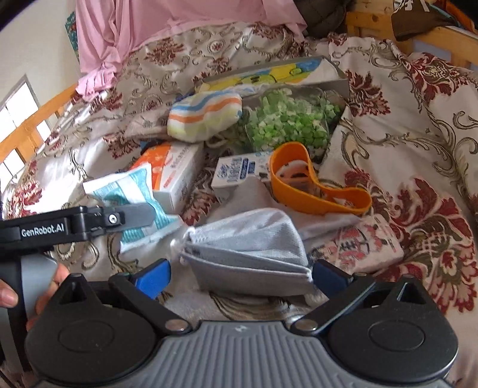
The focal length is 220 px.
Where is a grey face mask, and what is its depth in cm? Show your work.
Location: (253, 252)
Edges: (195, 276), (303, 245)
Span in pixels = sqrt((303 - 195)^2 + (276 - 245)^2) = 112 px
Real span: about 7.2 cm
Distance = focal length * real span / span in pixels = 220 * 7.2 / 112 = 14.1 cm
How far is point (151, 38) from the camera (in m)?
0.663
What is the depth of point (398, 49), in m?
0.282
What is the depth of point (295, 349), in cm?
4.6
